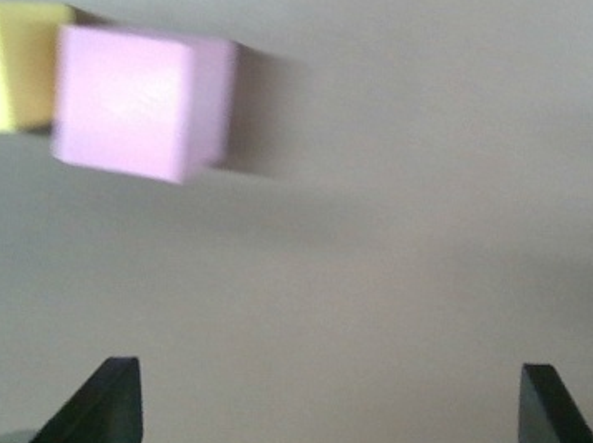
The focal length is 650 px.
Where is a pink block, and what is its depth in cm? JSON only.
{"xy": [143, 102], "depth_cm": 29.0}
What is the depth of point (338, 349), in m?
0.364
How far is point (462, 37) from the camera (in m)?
0.325
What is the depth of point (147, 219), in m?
0.364
